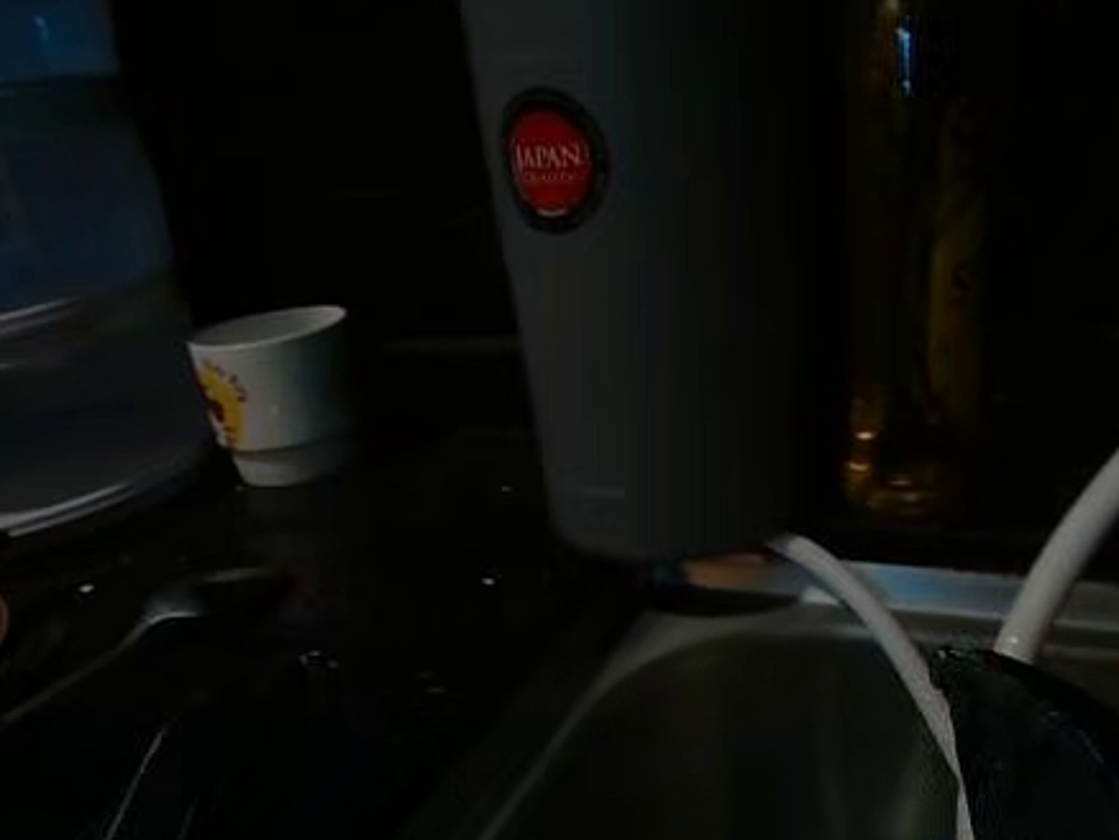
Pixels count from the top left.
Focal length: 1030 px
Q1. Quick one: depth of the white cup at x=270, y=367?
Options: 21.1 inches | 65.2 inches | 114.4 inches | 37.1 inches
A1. 21.1 inches

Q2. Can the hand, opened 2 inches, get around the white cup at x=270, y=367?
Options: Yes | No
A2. No

